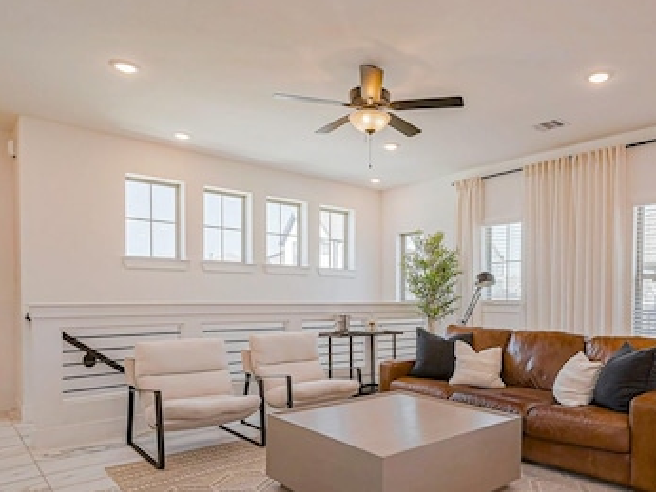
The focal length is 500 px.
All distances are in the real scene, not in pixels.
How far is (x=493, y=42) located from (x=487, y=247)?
315 cm

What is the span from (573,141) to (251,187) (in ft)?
12.1

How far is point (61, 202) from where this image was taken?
5.21 m

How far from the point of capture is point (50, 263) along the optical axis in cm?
510

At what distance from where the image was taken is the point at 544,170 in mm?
5107

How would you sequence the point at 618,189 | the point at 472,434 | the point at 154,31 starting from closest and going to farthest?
the point at 472,434
the point at 154,31
the point at 618,189

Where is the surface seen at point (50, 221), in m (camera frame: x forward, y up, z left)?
(5.13, 0.17, 2.42)

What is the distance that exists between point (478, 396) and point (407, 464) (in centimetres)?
147

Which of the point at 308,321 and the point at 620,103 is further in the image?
the point at 308,321

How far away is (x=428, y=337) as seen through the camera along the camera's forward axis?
435 cm

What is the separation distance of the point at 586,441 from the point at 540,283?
2591mm

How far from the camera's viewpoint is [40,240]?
5.08m

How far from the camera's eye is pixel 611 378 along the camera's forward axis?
280 centimetres

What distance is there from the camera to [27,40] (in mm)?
3637

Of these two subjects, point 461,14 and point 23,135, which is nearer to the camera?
point 461,14

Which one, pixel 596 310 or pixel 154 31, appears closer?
pixel 154 31

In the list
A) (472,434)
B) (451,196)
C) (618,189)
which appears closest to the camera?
(472,434)

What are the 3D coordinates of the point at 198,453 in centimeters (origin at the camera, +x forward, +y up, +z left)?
(376, -155, 91)

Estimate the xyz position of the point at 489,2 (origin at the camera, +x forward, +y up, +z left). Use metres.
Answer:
(2.68, 1.29, -0.89)

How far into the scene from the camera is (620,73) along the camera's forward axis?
3.29 meters

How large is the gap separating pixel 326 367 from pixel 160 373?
2254mm

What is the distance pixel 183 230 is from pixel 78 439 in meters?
2.37

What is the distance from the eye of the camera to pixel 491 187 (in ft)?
19.1
